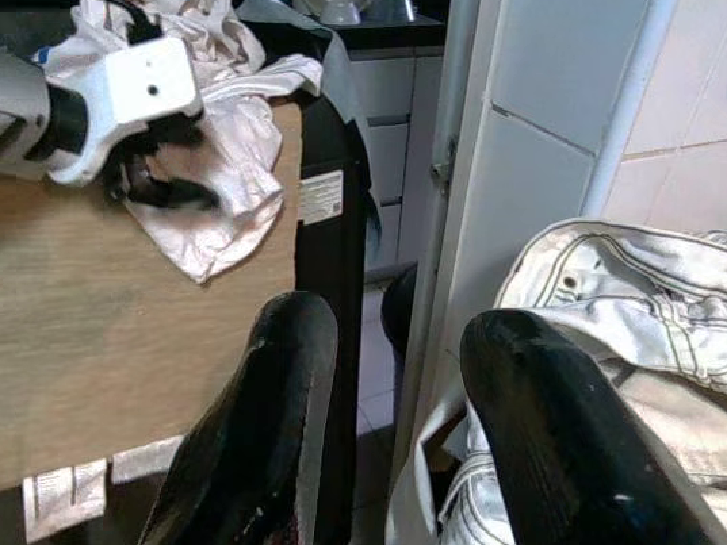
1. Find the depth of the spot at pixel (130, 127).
About 335 millimetres
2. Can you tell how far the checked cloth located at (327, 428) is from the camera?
I'd need a view that shows the checked cloth, and this one doesn't.
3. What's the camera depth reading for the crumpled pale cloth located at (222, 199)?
About 461 millimetres
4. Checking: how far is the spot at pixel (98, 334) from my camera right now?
About 503 millimetres
